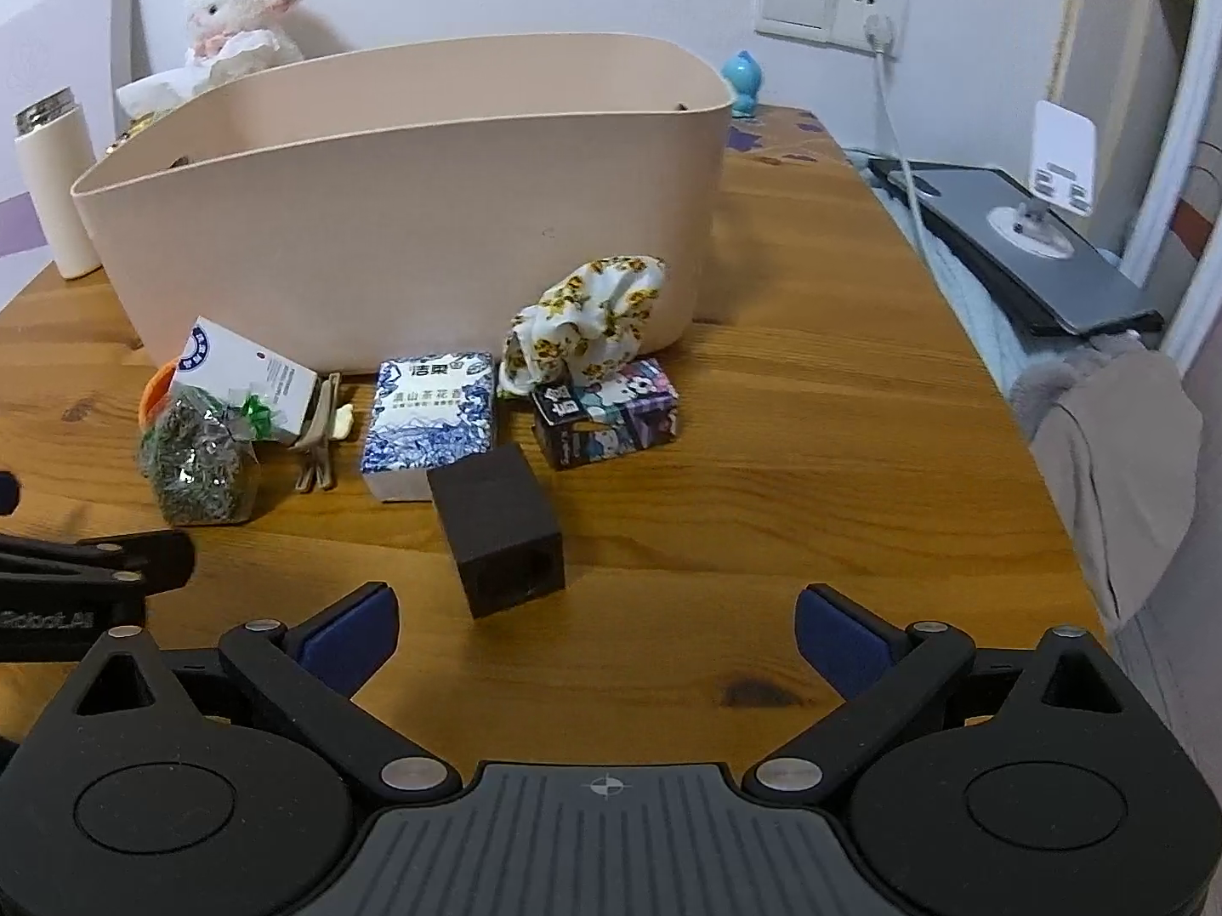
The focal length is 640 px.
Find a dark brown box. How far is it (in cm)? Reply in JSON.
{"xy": [504, 526], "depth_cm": 18.2}
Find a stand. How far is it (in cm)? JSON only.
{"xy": [1036, 229], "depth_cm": 51.6}
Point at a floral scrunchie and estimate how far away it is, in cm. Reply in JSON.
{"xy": [589, 314], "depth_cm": 20.9}
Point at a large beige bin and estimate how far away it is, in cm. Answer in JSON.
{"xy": [406, 203], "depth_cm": 20.4}
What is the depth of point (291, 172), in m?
0.186
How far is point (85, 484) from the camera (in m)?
0.226
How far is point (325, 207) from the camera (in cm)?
20.0
